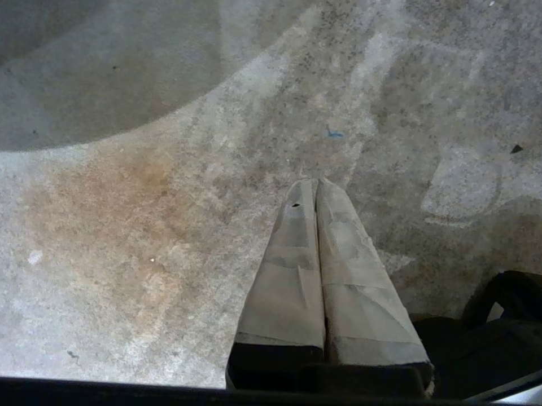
### Depth of the point at (480, 178) from the viewer?
A) 9.4in
B) 18.7in
B

### distance from camera to the point at (129, 58)?
A) 37.1in
B) 17.9in
C) 77.1in
B

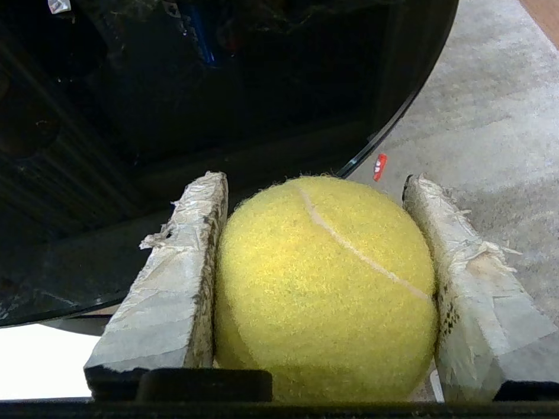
### Depth of the point at (497, 213) from the viewer?
A) 15.8in
B) 28.8in
C) 4.8in
D) 8.7in
B

### distance from camera to the point at (495, 55)?
A) 18.2in
B) 35.1in
B

